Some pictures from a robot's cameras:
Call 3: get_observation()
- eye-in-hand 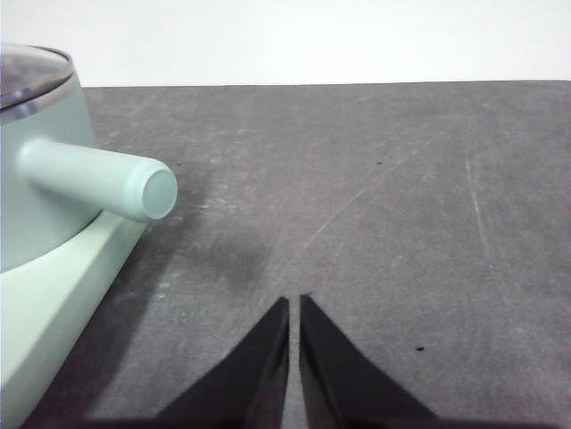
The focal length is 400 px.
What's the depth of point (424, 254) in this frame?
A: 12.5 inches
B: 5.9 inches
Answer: A
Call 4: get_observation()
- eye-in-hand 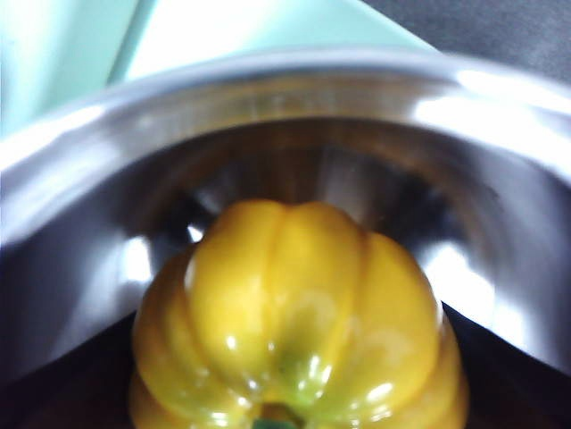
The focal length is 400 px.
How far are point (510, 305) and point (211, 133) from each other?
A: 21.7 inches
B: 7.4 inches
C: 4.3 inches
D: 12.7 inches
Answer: C
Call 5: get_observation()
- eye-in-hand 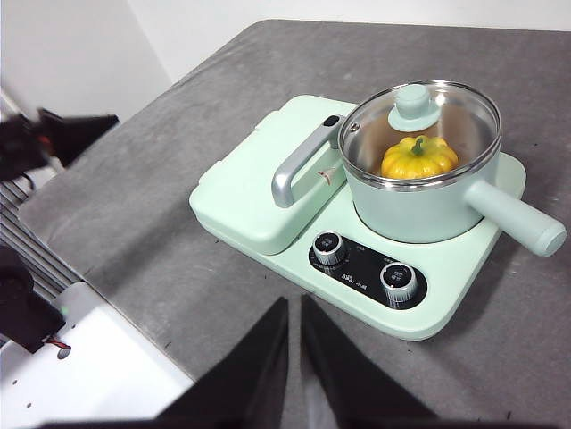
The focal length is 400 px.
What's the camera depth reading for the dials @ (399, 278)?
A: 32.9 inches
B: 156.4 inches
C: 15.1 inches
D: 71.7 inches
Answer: C
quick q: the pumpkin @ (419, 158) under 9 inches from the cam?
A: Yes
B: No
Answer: B
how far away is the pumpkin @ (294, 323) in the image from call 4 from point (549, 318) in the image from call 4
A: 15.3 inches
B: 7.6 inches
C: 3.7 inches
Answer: C
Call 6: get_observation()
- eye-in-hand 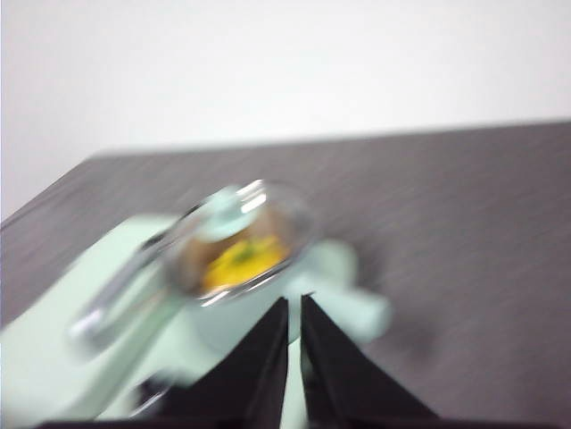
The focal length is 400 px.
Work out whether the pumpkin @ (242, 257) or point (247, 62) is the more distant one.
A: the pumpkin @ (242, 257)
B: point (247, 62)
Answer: B
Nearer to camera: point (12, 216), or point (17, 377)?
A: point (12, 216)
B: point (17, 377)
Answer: B
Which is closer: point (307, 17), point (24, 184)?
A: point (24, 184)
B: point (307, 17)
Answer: B
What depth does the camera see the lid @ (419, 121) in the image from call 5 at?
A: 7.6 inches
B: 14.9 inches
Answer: B
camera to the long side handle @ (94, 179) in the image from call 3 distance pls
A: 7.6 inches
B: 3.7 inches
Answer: A
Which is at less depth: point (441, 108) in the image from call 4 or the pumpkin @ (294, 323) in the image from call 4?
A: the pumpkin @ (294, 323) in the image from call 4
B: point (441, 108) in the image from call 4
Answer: A
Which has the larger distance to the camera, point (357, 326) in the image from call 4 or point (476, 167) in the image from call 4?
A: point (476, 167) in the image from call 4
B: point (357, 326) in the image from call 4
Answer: A
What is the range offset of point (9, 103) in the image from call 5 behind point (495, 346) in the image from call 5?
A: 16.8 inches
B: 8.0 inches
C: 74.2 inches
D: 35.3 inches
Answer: D
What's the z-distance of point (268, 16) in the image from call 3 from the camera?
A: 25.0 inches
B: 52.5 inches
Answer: A
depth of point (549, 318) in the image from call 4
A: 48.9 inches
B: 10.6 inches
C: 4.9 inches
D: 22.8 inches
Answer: C
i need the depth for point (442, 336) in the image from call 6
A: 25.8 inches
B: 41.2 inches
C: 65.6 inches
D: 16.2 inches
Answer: D
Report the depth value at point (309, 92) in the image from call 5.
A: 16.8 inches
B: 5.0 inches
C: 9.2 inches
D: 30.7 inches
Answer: D
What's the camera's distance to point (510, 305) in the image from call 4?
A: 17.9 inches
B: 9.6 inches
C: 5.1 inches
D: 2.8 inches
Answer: C
